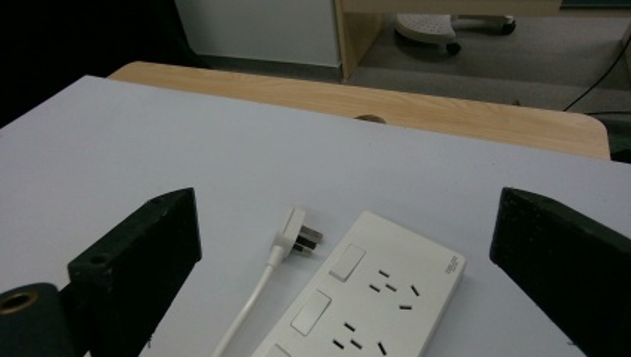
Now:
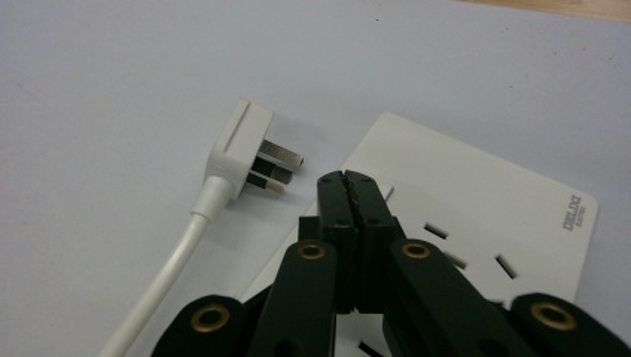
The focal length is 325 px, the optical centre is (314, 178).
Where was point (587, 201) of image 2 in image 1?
[460, 259]
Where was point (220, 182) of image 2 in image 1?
[280, 248]
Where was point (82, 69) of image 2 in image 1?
[193, 178]
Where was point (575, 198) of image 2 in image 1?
[454, 257]
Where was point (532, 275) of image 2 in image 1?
[426, 295]
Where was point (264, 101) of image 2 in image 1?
[300, 199]
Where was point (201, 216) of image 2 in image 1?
[271, 266]
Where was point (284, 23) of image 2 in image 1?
[312, 146]
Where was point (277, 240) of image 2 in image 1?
[307, 279]
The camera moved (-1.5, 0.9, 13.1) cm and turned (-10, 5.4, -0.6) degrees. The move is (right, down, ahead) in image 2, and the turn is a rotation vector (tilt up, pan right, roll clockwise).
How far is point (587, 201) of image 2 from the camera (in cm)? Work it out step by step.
Same point in image 1: (460, 259)
Lens distortion: small
With the camera's turn undone = (460, 259) rotated by (10, -5.4, 0.6) degrees = (421, 200)
Shift in x = 421 - 587 = -166 px
Pixels from centre = 421 - 314 = 107 px
Depth = (focal length * move right - pixels from centre * move ahead) / shift = (325 * (-1.5) - 107 * 13.1) / (-166) = (-487.5 - 1401.7) / (-166) = -1889.2 / (-166) = 11.4 cm
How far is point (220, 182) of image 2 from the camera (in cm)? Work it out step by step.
Same point in image 1: (280, 248)
Lens distortion: small
With the camera's turn undone = (280, 248) rotated by (10, -5.4, 0.6) degrees = (249, 190)
Shift in x = 249 - 220 = 29 px
Pixels from centre = 249 - 314 = -65 px
Depth = (focal length * move right - pixels from centre * move ahead) / shift = (325 * (-1.5) - (-65) * 13.1) / 29 = (-487.5 - (-851.5)) / 29 = 364 / 29 = 12.6 cm
